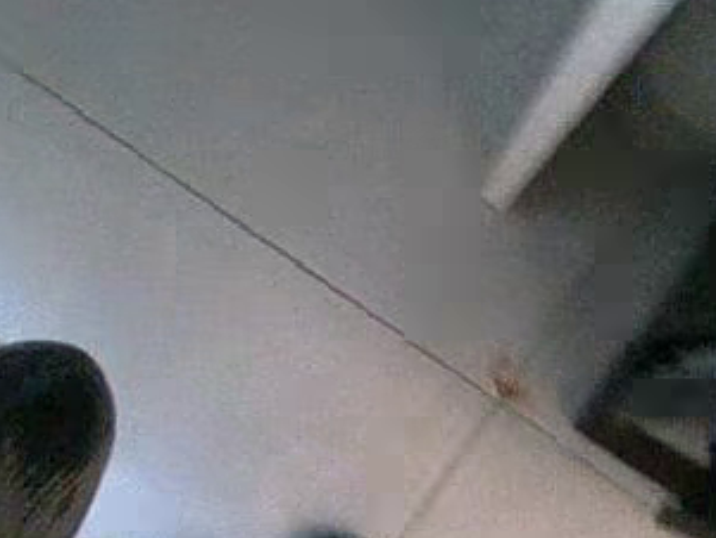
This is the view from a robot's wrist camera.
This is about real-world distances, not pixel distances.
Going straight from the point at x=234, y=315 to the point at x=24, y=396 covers 569 mm.
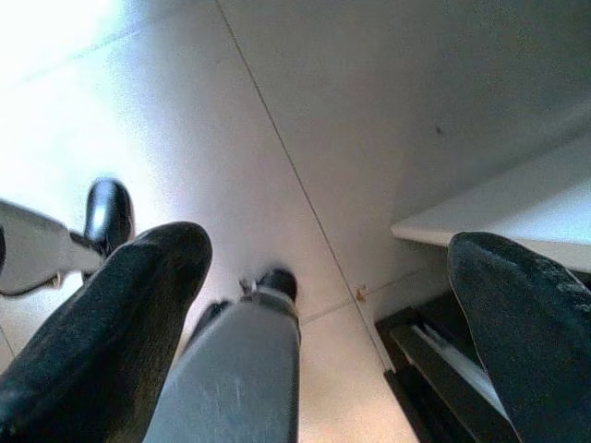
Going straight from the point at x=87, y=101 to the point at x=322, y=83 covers 395 mm.
